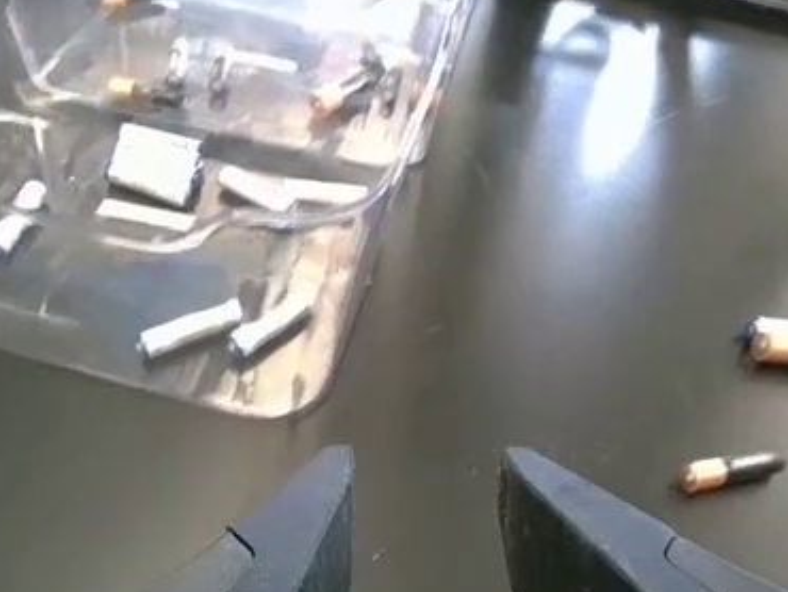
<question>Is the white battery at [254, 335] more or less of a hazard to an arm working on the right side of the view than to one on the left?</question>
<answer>Less</answer>
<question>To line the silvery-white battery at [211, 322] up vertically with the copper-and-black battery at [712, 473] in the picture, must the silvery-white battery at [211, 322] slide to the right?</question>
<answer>Yes</answer>
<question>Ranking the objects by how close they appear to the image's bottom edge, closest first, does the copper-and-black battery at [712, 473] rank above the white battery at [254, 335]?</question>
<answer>Yes</answer>
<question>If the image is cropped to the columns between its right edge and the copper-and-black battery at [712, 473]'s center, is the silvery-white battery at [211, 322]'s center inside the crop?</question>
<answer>No</answer>
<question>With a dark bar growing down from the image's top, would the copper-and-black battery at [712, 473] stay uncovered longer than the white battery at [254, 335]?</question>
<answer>Yes</answer>
